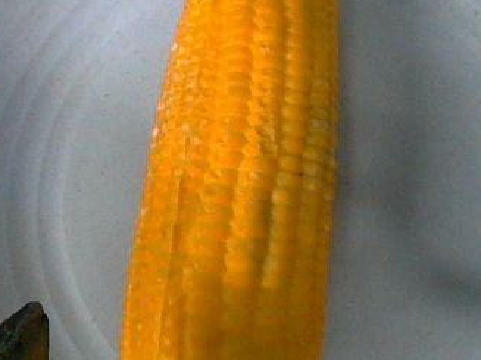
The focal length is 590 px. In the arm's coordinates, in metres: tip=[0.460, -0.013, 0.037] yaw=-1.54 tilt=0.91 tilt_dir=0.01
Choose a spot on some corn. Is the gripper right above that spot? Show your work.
Corn: at (228, 266)
Spot straight below the gripper: (270, 340)
Gap right in the image ≈ -0.010 m
Gap up in the image ≈ 0.015 m
Image right, in the arm's axes = (cos(yaw), sin(yaw)) = (cos(-1.54), sin(-1.54)) = (0.031, -1.000)
Image up, in the arm's axes = (-sin(yaw), cos(yaw)) = (1.000, 0.031)
Move = gap right × image right + gap up × image up = -0.010 × (0.031, -1.000) + 0.015 × (1.000, 0.031) = (0.015, 0.010) m
Goal = tip + move = (0.460, -0.013) + (0.015, 0.010) = (0.475, -0.003) m
Distance to move = √(0.015² + 0.010²) = 0.018 m
Lined up (within 0.02 m)? 0.018 < 0.02, so yes
